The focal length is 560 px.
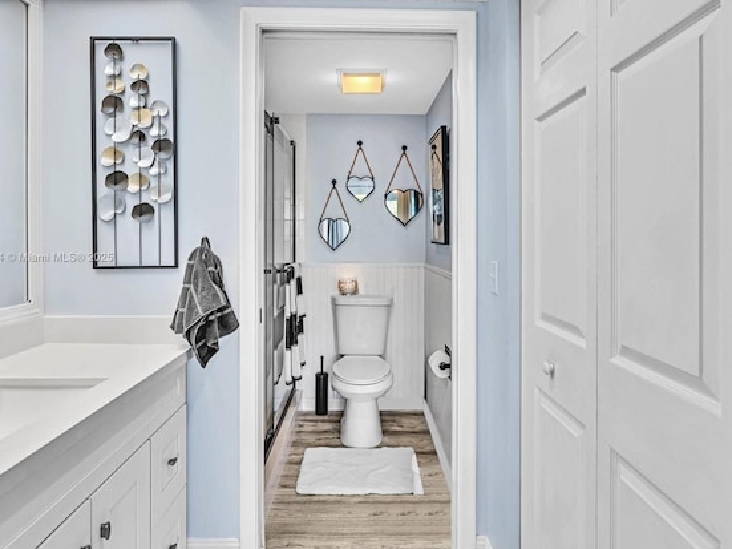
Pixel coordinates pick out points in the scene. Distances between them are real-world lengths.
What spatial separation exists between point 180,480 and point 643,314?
65.4 inches

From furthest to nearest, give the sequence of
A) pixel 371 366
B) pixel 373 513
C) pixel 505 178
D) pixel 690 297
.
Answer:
pixel 371 366
pixel 373 513
pixel 505 178
pixel 690 297

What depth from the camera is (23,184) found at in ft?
6.67

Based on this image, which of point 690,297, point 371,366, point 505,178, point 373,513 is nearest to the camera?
point 690,297

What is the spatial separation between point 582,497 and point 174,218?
64.1 inches

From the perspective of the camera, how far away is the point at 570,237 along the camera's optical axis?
145 cm

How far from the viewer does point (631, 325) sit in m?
1.14

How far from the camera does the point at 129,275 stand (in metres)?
2.13

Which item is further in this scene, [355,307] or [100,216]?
[355,307]

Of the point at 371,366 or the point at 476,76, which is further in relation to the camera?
the point at 371,366

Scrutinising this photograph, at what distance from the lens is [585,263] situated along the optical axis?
1.34 m

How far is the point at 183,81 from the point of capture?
209 cm

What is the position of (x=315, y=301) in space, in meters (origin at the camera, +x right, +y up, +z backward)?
(-0.37, -0.19, -4.15)

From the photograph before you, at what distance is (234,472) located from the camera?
216 cm

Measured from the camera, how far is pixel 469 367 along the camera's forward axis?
86.1 inches

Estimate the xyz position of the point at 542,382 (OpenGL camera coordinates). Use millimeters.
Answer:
(523, -317, -1673)

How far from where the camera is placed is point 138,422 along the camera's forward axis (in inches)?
64.6

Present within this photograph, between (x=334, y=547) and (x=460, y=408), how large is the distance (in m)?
0.83

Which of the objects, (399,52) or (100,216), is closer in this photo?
(100,216)

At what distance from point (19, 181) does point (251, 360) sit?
3.45 feet

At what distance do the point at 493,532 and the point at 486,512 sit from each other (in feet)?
0.26

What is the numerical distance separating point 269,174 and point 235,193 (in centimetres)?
94

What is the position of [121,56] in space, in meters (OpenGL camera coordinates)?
(-0.91, 0.82, -2.09)
